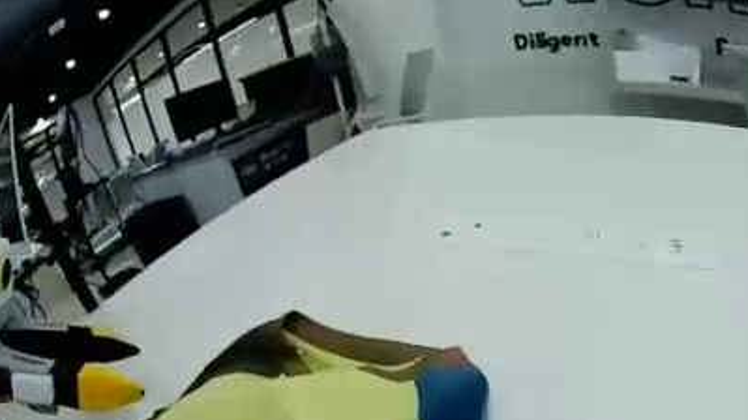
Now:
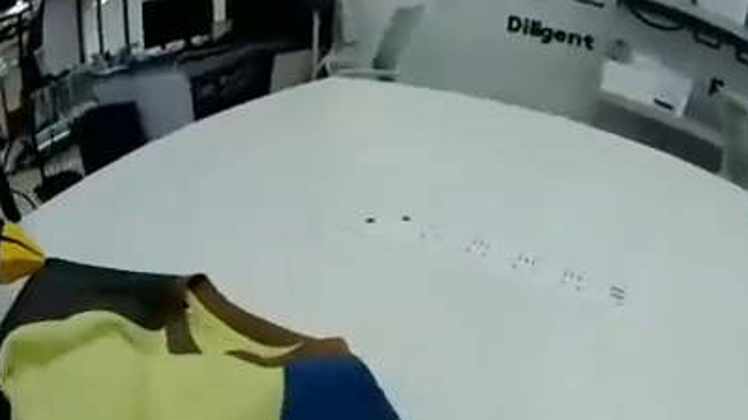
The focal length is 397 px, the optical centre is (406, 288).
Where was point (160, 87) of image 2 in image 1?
[202, 175]
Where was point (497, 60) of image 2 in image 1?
[516, 80]
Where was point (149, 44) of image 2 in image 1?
[180, 138]
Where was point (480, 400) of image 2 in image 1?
[585, 352]
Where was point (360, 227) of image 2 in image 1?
[438, 242]
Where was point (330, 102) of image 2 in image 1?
[378, 147]
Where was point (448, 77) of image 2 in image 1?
[475, 109]
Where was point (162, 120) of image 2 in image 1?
[211, 205]
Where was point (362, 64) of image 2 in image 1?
[390, 114]
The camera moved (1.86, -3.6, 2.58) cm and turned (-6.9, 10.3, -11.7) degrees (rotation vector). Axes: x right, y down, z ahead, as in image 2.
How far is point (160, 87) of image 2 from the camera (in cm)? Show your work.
Match in image 1: (202, 175)
Lens distortion: too large to triangulate
Depth by eye: about 161.8 cm
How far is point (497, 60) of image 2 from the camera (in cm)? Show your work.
Match in image 1: (516, 80)
Lens distortion: too large to triangulate
Depth by eye: about 210.7 cm
